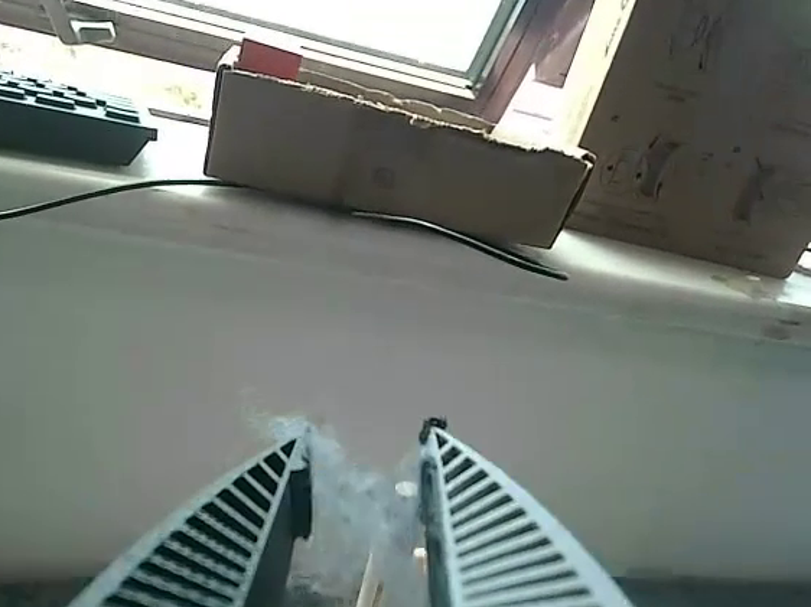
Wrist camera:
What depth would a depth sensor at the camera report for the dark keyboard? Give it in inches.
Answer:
10.8
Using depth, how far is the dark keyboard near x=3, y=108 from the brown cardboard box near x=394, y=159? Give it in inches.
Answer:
6.7
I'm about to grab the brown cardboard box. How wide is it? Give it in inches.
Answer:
1.9
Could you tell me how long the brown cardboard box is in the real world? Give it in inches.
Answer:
7.2
